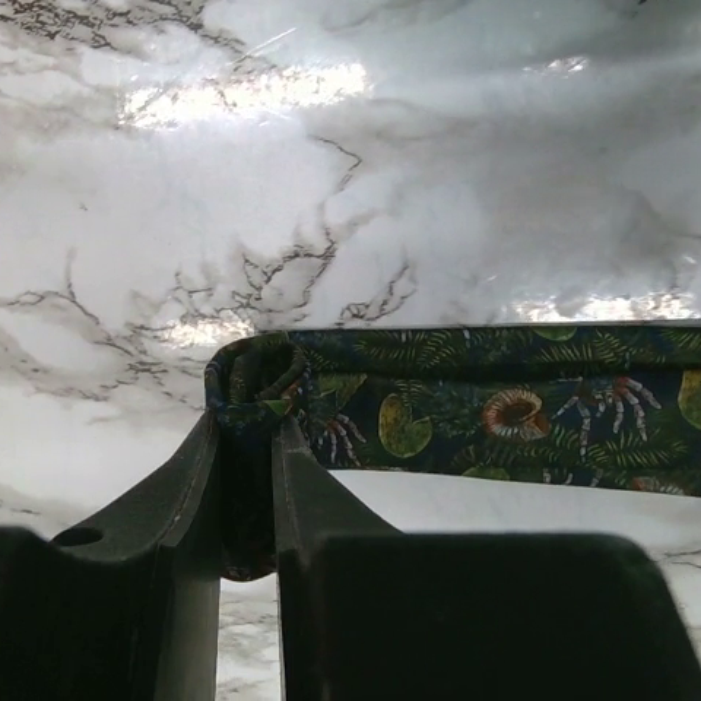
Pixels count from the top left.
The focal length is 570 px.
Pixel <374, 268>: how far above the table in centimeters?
About 0 cm

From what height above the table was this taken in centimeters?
About 18 cm

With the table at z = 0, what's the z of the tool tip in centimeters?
About 5 cm

